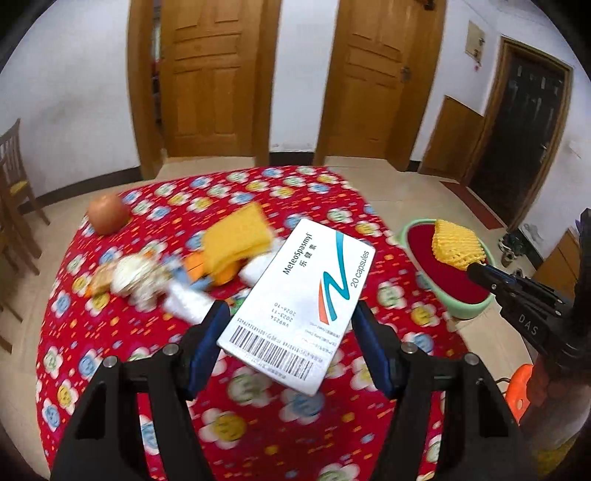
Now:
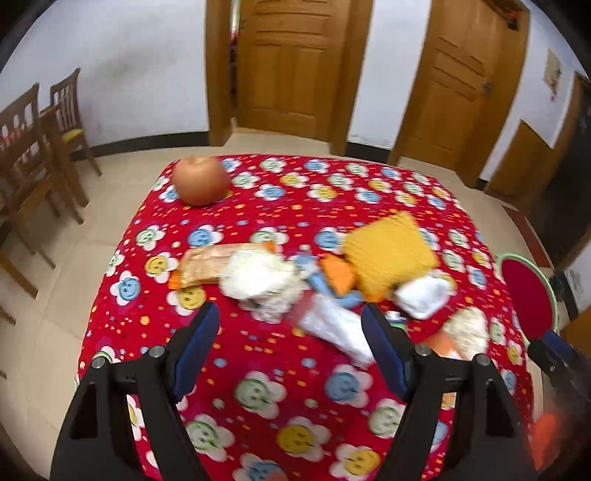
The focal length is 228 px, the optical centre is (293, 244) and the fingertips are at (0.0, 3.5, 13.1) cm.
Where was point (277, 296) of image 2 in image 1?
[138, 287]
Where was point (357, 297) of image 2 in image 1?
[208, 281]
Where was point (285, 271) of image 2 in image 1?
[143, 267]
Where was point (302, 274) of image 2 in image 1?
[161, 269]
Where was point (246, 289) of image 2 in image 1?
[119, 286]
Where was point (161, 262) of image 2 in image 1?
[82, 281]
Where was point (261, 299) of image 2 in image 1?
[131, 292]
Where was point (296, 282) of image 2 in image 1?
[153, 275]
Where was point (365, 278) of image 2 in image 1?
[209, 264]
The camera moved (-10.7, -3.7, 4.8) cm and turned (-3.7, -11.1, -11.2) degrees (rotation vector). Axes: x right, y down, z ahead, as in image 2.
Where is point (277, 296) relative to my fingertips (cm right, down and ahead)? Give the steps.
Same point in image 1: (138, 287)
Lens distortion: too large to triangulate
Depth ~ 17.2 cm
Right of the camera = (x - centre x) * depth / focal length = (277 - 293) * 17.2 / 228 = -1.2 cm
Down from the camera = (y - centre y) * depth / focal length = (296 - 244) * 17.2 / 228 = 3.9 cm
Offset = (right, down, depth) - fingertips = (-1.2, 3.9, 17.2) - (0.0, 3.5, 13.1) = (-1.2, 0.4, 4.1) cm
Would closing now pinch that exact spot? no
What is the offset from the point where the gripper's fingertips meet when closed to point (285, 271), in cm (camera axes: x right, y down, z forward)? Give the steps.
Same point in image 1: (143, 267)
Lens distortion: too large to triangulate
Depth ~ 17.6 cm
Right of the camera = (x - centre x) * depth / focal length = (285 - 293) * 17.6 / 228 = -0.6 cm
Down from the camera = (y - centre y) * depth / focal length = (271 - 244) * 17.6 / 228 = 2.1 cm
Offset = (right, down, depth) - fingertips = (-0.6, 2.1, 17.6) - (0.0, 3.5, 13.1) = (-0.6, -1.4, 4.5) cm
Would closing now pinch that exact spot? no
